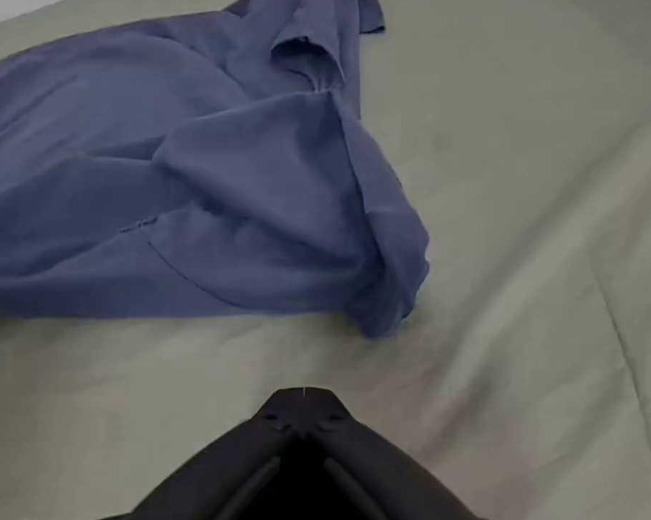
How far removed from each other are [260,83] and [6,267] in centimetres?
24.2

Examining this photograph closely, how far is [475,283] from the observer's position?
0.202 metres

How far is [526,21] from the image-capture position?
1.242ft

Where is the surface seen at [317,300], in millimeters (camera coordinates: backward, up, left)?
(-197, -20, 4)

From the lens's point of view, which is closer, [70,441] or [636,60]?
[70,441]

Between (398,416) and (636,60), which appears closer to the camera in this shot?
(398,416)

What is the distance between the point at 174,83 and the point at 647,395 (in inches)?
16.26

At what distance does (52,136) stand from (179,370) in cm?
26.9

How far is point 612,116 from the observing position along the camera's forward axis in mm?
269

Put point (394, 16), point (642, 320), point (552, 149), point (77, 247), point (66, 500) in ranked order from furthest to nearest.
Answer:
1. point (394, 16)
2. point (552, 149)
3. point (77, 247)
4. point (642, 320)
5. point (66, 500)

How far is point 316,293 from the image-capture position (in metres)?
0.195

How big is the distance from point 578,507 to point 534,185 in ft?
0.612

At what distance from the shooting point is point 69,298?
201 mm

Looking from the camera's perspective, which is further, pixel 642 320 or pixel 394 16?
pixel 394 16

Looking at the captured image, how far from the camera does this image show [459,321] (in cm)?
19.1

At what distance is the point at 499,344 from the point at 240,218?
0.461 feet

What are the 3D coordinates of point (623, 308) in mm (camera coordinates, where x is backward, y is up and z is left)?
(-182, -31, -159)

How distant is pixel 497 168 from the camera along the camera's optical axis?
0.810 ft

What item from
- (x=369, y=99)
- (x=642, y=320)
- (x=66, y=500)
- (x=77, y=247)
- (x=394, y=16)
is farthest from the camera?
(x=394, y=16)

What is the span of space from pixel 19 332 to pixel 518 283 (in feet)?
0.941

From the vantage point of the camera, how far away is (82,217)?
0.216m

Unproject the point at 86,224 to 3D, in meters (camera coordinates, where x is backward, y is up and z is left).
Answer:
(-0.217, 0.018, 0.142)

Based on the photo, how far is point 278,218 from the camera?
0.612 ft
